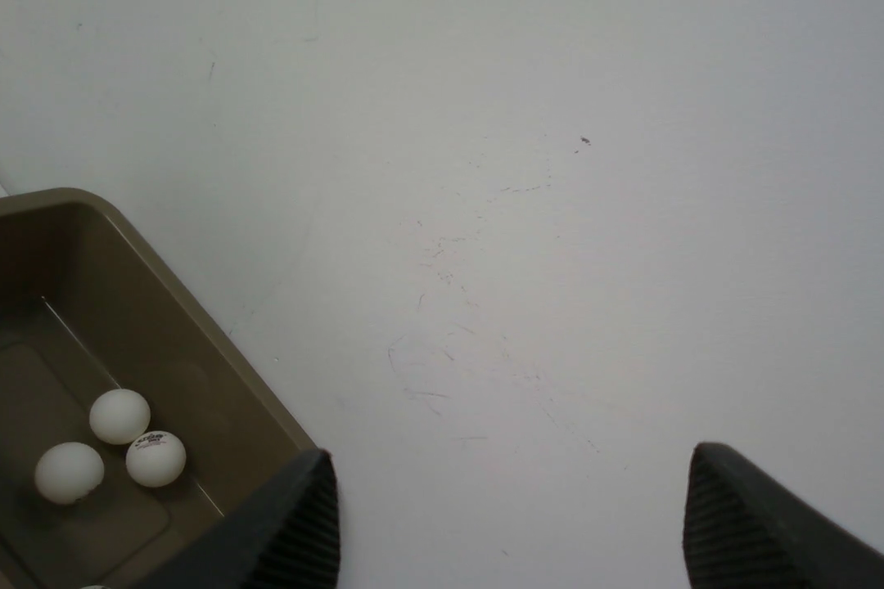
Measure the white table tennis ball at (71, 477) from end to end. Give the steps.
True size ≈ 3.8 cm
Edges: (52, 448), (84, 496)
Size in the image = √((84 - 52)² + (496 - 448)²) = 58 px
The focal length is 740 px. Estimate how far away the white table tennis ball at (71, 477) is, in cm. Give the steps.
Depth = focal length · true size / size in the image = 740 · 3.8 / 58 = 48.5 cm
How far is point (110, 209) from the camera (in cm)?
55.3
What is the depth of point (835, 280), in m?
0.40
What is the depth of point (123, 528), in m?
0.52
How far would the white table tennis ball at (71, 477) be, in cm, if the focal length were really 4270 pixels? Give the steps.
Depth = focal length · true size / size in the image = 4270 · 3.8 / 58 = 279.8 cm
